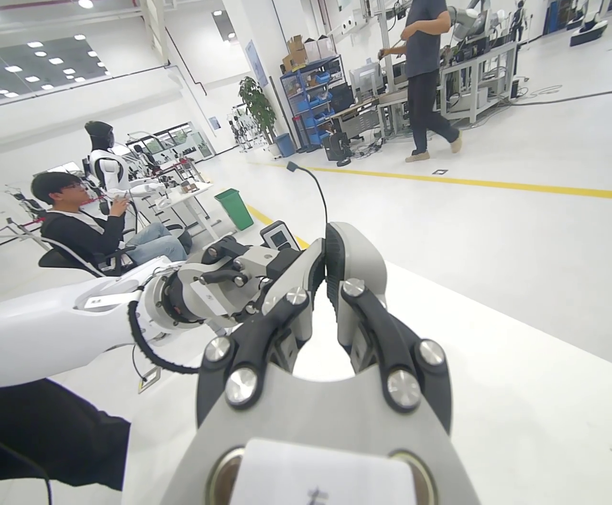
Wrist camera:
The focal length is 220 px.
Q1. Please verify whether the lens is less than 2.8 metres from the spot at (203, 52). True or false?
A1. False

Q2. For the spot at (318, 194) and the spot at (132, 128), whose distance to the camera is larger?
A2. The spot at (132, 128)

Q3. Need the closer of the spot at (485, 279) and the spot at (114, 222) to the camera.
A3. The spot at (485, 279)

Q4. How far is the spot at (231, 165) from me, looking through this camera? No need to be exact.
A4. Approximately 5.8 metres

